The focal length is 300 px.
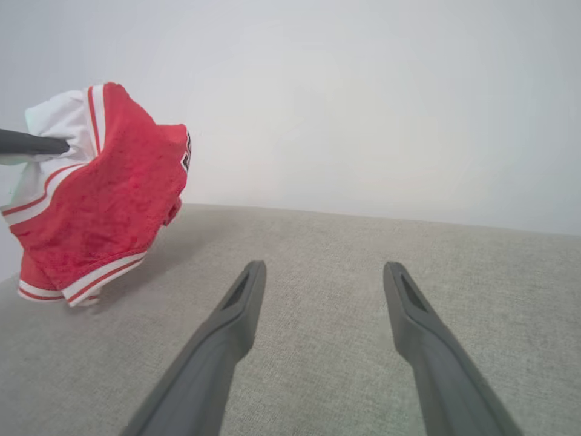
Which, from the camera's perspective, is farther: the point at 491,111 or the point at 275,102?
the point at 275,102

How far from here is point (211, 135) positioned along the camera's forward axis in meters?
0.658

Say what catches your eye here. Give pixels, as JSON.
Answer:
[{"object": "garment", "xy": [109, 193]}]

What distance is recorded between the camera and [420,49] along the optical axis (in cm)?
41.4

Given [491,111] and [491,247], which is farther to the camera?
[491,111]

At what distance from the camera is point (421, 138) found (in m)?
0.463

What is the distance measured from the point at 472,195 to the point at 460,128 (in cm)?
11.0

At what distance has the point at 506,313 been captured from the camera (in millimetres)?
179

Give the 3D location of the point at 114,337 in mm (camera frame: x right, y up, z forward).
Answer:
(-153, -105, 268)

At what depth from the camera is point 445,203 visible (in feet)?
1.596

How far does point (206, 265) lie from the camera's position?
13.39 inches

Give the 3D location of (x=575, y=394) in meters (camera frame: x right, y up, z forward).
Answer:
(0.144, -0.089, 0.126)

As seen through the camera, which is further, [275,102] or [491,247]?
[275,102]

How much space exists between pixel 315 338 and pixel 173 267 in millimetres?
217

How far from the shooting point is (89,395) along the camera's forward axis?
0.716 ft

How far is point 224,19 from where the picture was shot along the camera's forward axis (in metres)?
0.537

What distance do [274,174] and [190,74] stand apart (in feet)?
0.806

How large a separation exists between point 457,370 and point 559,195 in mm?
495
